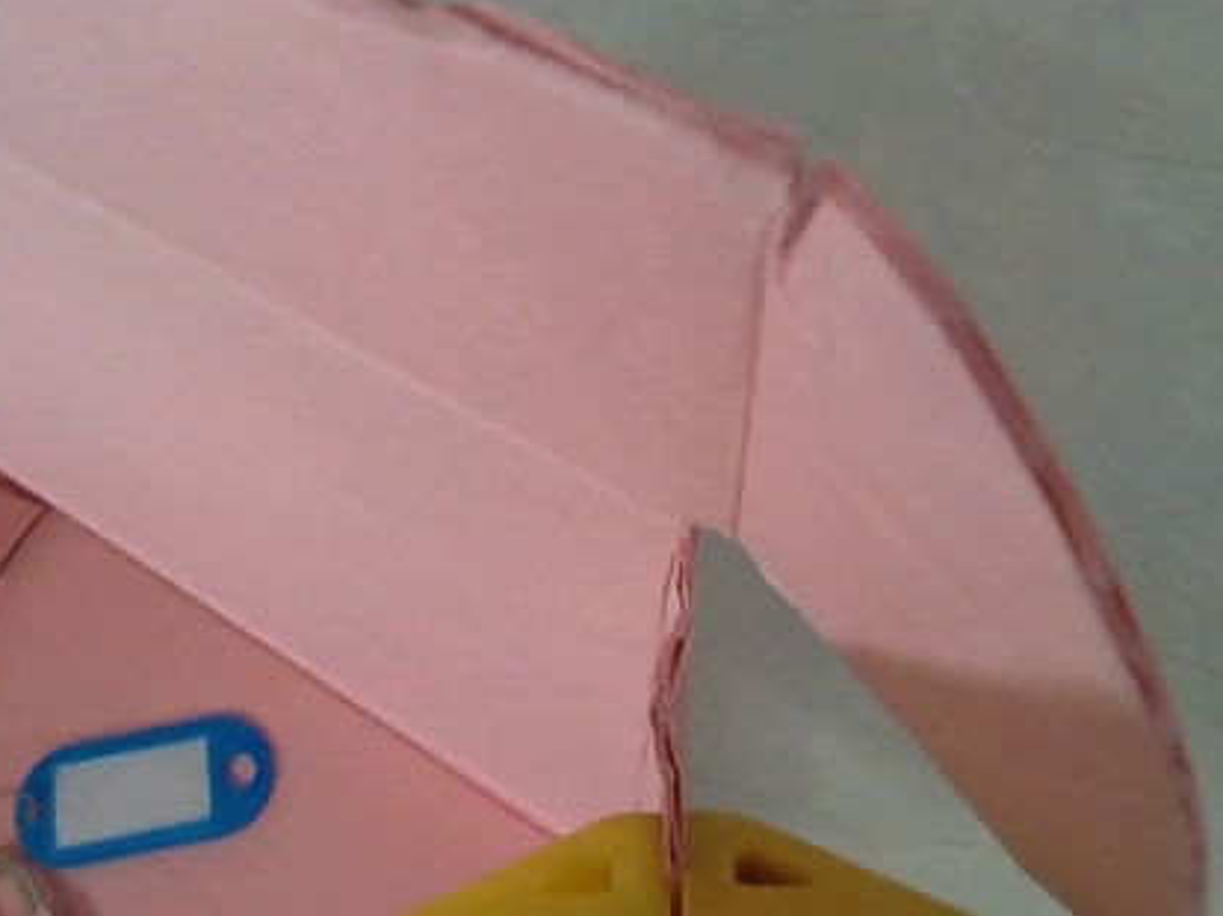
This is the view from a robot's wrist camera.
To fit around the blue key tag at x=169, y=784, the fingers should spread 2.2 cm.
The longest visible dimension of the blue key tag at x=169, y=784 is 5.0 cm.
